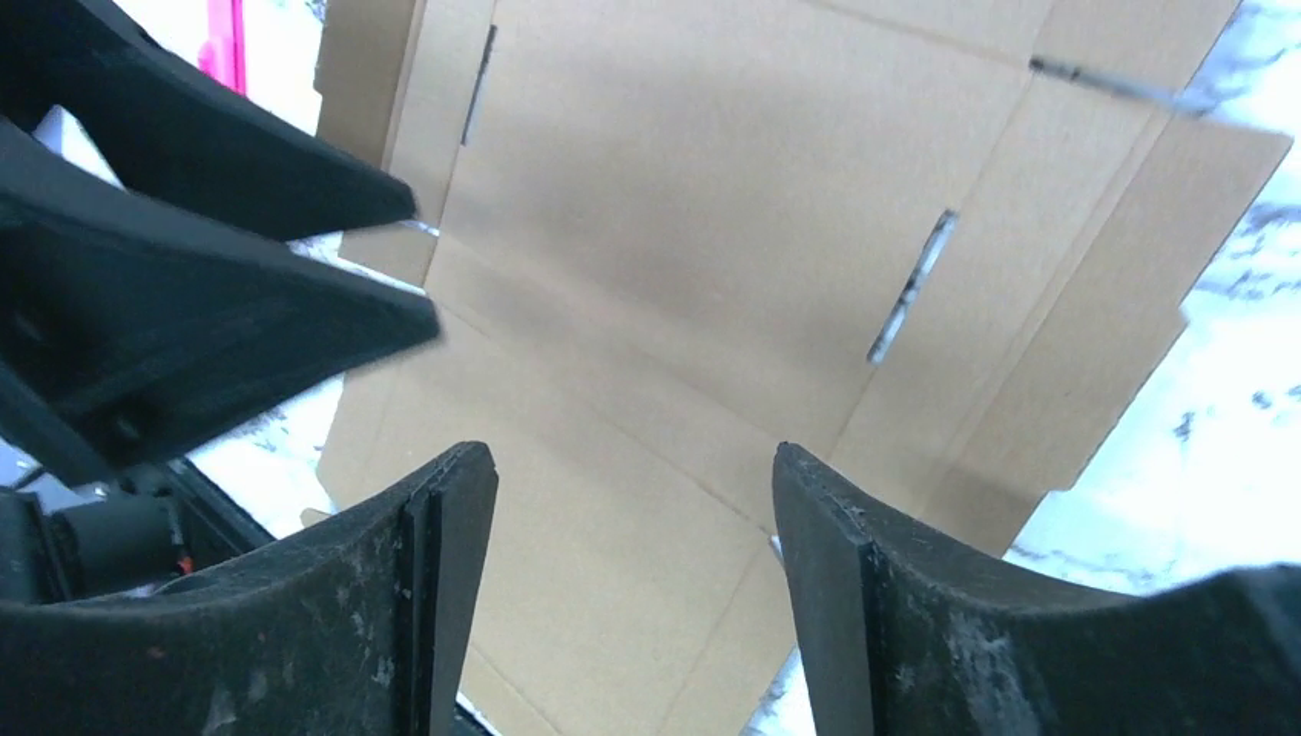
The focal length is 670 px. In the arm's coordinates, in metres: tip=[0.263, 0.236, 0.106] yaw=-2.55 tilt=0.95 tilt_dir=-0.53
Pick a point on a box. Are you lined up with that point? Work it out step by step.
Box: pixel (701, 187)
Where the gripper would land, going straight down: (779, 414)
Offset right in the picture: about -0.027 m
Offset up in the picture: about 0.080 m
Picture right, in the arm's axes = (cos(yaw), sin(yaw)) = (cos(-2.55), sin(-2.55)) = (-0.830, -0.558)
Picture up, in the arm's axes = (-sin(yaw), cos(yaw)) = (0.558, -0.830)
Move = offset right * picture right + offset up * picture up = -0.027 * (-0.830, -0.558) + 0.080 * (0.558, -0.830) = (0.067, -0.051) m
Goal = tip + move = (0.263, 0.236) + (0.067, -0.051) = (0.330, 0.185) m
Distance to move = sqrt(0.067^2 + (-0.051)^2) = 0.084 m
Lined up (within 0.02 m)? 0.084 >= 0.02, so no
